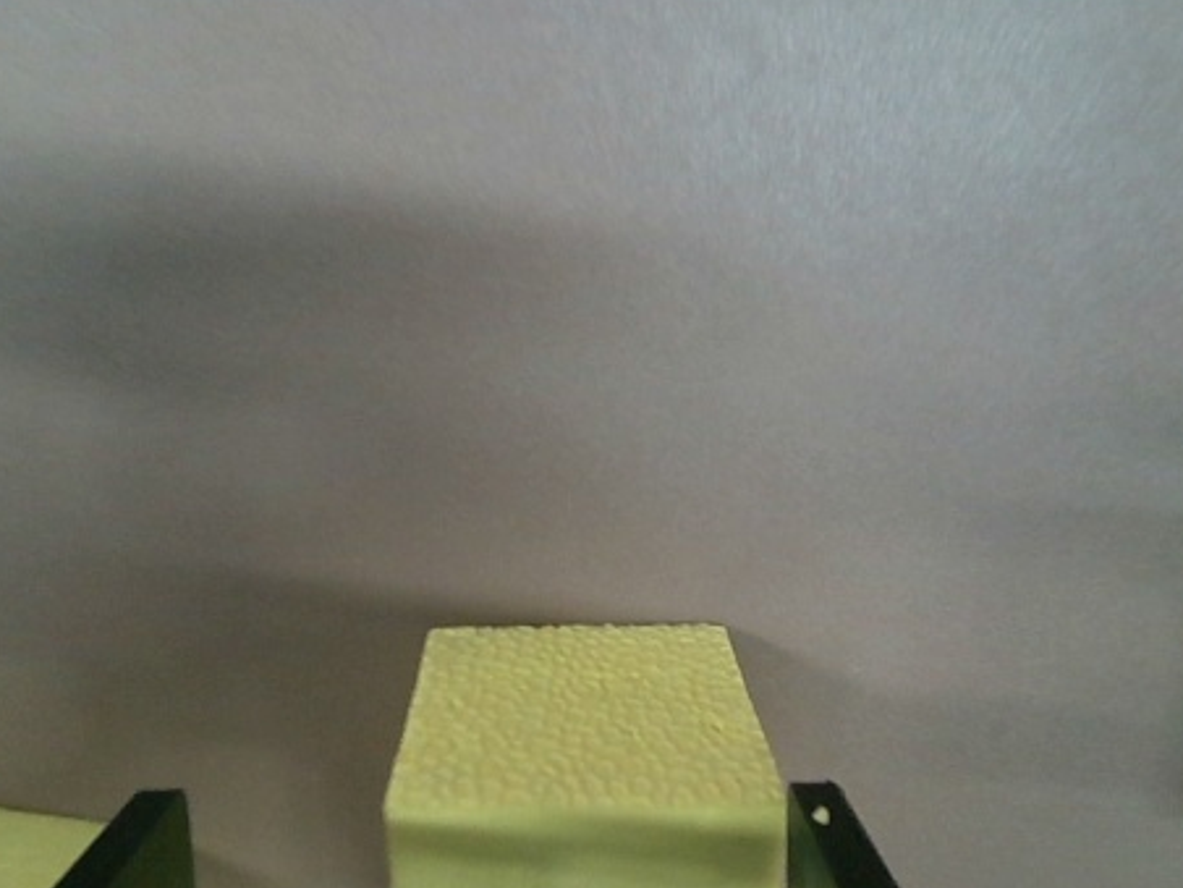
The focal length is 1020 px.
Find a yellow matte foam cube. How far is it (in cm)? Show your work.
Pixel: (584, 808)
Edges: (391, 840), (783, 840)
Size in the image = 783 - 391 = 392 px
Real size: about 5.7 cm
Distance from the camera = focal length * real size / size in the image = 1020 * 5.7 / 392 = 14.8 cm
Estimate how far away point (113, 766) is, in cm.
20.8
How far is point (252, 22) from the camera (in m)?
0.171
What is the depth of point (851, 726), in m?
0.203
